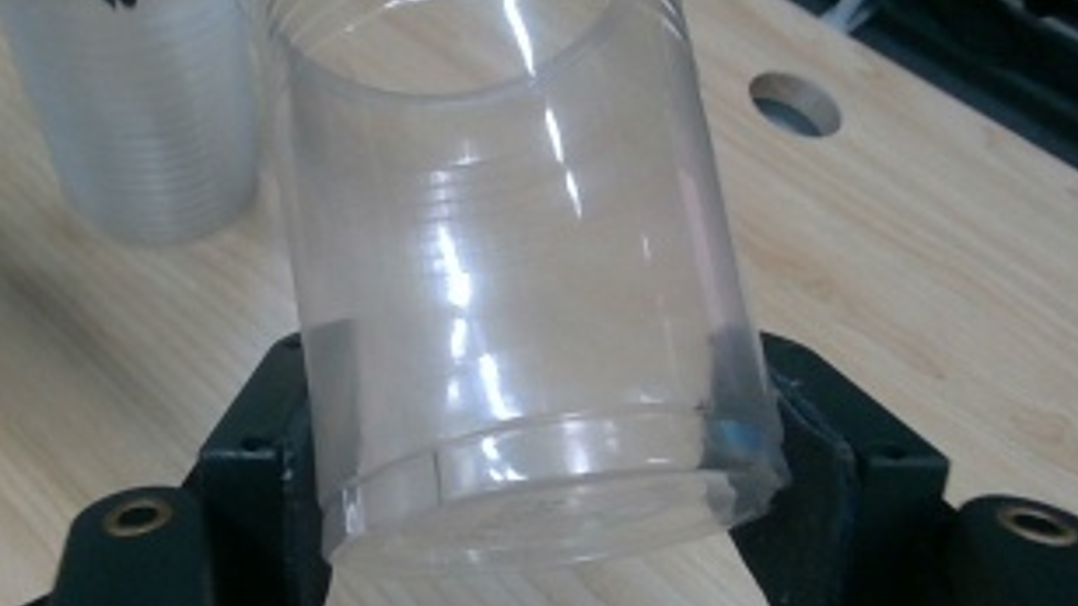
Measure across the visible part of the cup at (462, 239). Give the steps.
True size ≈ 4.4 cm
Opposite edges: (295, 263), (718, 204)
Size in pixels = √((718 - 295)² + (263 - 204)²) = 427 px
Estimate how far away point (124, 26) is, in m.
0.206
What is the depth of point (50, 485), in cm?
22.2
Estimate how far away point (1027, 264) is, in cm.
35.0
